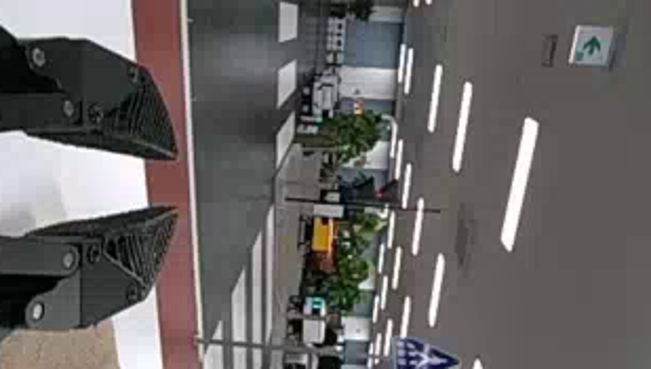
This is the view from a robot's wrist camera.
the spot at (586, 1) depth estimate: 322.3 centimetres
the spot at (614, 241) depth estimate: 269.6 centimetres
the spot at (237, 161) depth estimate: 466.1 centimetres
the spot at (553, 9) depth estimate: 378.0 centimetres
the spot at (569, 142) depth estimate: 333.8 centimetres
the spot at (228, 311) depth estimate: 470.8 centimetres
